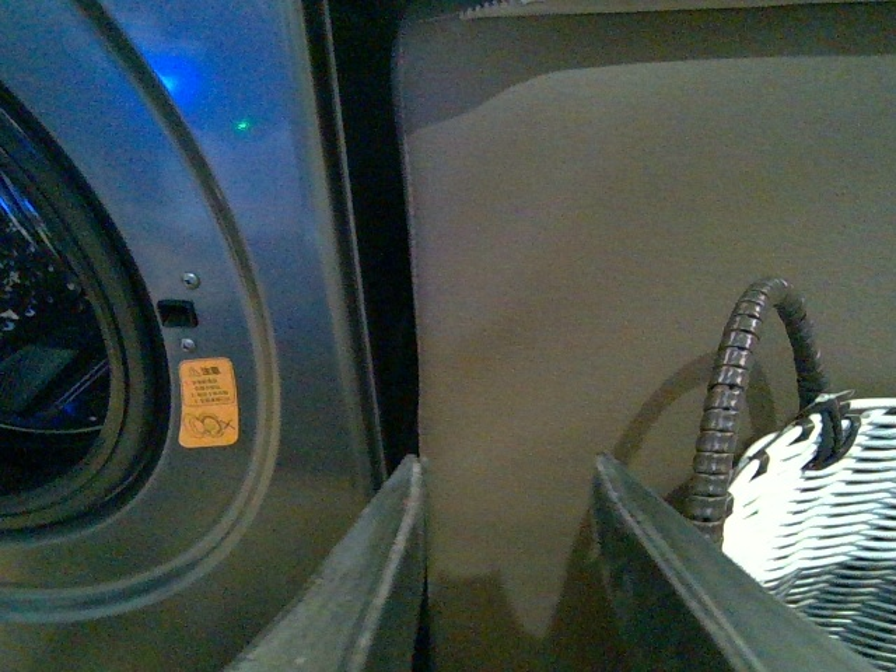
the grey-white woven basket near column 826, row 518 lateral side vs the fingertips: right
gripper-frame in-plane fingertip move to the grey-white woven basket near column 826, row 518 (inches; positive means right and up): [8, -6]
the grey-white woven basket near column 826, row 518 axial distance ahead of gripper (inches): 5
